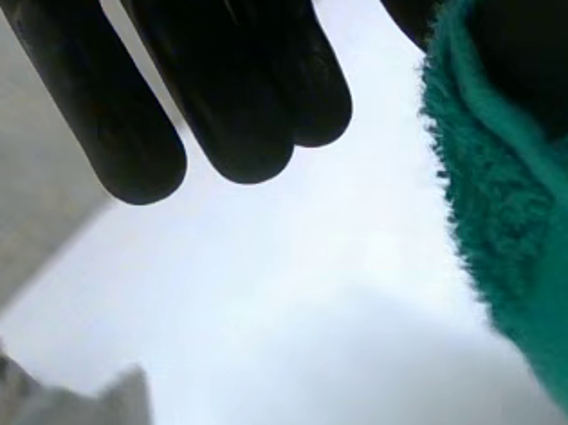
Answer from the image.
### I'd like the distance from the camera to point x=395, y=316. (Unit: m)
roughly 0.32 meters

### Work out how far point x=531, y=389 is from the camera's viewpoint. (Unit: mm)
roughly 253 millimeters

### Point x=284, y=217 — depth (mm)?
roughly 451 millimeters

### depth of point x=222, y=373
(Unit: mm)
roughly 377 millimeters

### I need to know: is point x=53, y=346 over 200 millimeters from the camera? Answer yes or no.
yes

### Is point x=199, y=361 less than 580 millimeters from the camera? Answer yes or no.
yes

